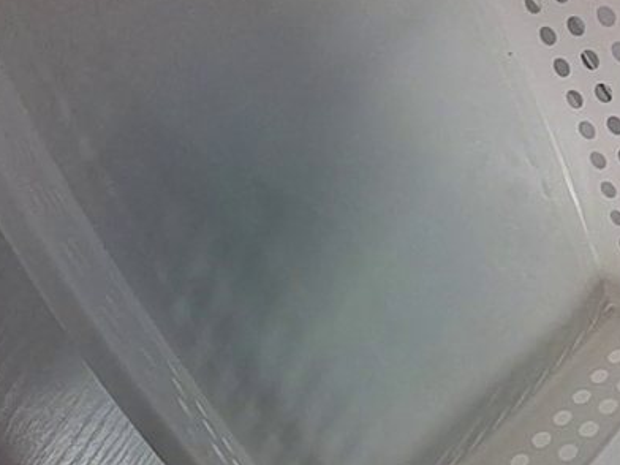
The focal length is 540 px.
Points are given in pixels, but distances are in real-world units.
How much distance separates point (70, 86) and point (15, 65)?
21 millimetres

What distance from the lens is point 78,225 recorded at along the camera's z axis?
15.8cm

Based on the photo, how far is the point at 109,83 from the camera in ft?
0.53

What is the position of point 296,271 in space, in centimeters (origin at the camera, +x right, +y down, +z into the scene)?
(-0.5, 1.3, 18.8)

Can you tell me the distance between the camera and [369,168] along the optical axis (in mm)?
198

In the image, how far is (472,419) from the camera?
0.718 feet

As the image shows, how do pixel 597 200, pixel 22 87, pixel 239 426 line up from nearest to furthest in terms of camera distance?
pixel 22 87, pixel 239 426, pixel 597 200

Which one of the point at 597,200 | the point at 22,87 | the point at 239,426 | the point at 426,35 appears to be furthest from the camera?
the point at 597,200

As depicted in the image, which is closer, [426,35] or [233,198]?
[233,198]

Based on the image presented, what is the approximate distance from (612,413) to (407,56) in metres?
0.17

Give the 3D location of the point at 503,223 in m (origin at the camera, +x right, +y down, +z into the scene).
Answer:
(0.083, -0.004, 0.223)

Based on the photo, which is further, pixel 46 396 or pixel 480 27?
pixel 480 27

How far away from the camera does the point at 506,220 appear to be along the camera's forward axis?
22.4 cm

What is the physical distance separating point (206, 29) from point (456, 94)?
10.3 cm

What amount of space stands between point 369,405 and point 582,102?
6.09 inches

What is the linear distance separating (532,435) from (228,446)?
0.13 meters

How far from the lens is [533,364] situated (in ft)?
0.76

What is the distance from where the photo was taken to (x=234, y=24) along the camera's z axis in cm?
17.7

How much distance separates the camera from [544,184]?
232 mm

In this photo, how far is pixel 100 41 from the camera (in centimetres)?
16.1

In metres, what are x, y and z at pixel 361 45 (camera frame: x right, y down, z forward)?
(0.019, -0.071, 0.195)

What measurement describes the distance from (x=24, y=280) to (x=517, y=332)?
20.0 centimetres

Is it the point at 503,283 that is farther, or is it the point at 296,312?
the point at 503,283
